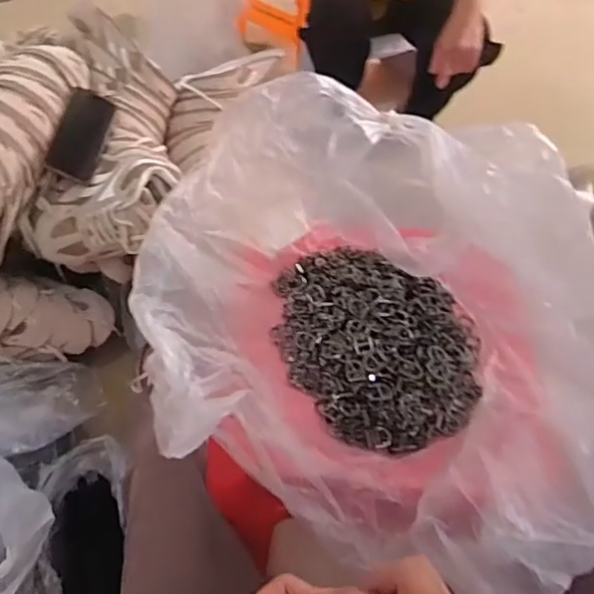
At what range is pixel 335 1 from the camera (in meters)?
1.30

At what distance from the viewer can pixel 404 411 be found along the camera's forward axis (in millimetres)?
541

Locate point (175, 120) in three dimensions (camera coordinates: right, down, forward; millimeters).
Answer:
(-222, -326, 1000)

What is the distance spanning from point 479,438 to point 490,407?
3.8 centimetres

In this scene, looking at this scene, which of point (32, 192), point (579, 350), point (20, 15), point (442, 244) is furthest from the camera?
point (20, 15)

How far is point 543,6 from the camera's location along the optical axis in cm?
220.5

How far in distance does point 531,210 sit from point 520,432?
181 mm

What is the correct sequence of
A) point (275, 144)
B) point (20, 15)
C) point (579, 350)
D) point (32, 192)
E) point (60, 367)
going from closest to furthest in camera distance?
point (579, 350), point (275, 144), point (32, 192), point (60, 367), point (20, 15)

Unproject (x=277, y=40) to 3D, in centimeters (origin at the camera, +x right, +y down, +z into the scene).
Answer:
(-6.3, -81.3, 173.9)

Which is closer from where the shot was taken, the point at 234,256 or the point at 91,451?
the point at 234,256

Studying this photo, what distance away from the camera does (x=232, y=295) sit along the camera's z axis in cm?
56.8

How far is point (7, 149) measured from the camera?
75.4cm

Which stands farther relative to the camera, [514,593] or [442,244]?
[442,244]

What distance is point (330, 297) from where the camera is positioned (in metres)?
0.60

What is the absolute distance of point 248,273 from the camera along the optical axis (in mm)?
603

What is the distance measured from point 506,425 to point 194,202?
331 mm

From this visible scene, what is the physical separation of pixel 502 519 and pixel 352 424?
135mm

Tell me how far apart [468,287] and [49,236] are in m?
0.61

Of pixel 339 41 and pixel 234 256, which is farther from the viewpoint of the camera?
pixel 339 41

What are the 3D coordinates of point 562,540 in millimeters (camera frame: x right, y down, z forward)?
(177, 163, 448)

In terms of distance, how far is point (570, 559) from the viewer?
0.44m

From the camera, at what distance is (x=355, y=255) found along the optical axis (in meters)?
0.64

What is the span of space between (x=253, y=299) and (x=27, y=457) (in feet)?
1.54
